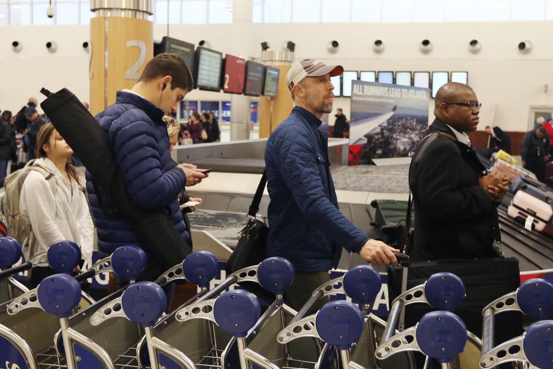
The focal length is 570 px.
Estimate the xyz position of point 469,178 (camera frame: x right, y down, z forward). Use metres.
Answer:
(0.76, -0.02, 2.25)

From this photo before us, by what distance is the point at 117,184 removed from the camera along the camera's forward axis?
6.41 ft

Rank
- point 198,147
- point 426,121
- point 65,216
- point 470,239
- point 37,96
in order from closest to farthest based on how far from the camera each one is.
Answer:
point 470,239
point 65,216
point 198,147
point 426,121
point 37,96

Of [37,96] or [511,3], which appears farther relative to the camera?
[37,96]

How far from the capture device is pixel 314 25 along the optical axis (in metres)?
19.3

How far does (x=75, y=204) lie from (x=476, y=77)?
57.1ft

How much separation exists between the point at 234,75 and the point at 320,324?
32.9 ft

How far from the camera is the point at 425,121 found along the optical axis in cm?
1173

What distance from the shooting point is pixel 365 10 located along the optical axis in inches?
757

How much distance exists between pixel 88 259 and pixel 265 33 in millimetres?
17414

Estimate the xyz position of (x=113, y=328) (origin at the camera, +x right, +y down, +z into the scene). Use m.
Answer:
(-0.51, 0.45, 1.78)

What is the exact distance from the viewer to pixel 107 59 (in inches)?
233

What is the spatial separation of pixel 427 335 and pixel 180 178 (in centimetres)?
110

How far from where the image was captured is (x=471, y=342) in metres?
1.65

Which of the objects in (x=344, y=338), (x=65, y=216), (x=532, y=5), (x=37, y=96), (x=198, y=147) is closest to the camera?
(x=344, y=338)

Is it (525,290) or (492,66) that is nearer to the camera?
(525,290)

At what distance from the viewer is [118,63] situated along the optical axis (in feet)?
19.3

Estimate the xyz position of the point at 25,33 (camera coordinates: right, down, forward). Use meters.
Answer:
(-9.57, -5.77, 21.69)

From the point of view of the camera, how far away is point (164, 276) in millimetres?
1952

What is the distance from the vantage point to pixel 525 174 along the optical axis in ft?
23.9

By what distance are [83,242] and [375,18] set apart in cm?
1761

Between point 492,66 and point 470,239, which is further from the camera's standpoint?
point 492,66

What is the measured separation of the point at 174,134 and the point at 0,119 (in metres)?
6.59
